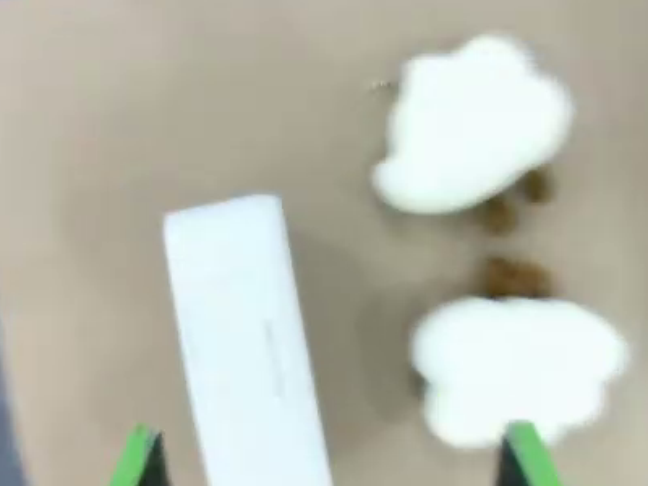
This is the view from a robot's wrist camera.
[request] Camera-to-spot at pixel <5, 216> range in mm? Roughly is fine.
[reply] 286 mm
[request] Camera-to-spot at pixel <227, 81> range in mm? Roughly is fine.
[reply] 305 mm
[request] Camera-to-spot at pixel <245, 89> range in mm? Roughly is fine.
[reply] 305 mm
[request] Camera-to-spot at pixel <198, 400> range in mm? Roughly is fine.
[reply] 219 mm
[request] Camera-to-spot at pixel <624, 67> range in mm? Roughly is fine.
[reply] 329 mm
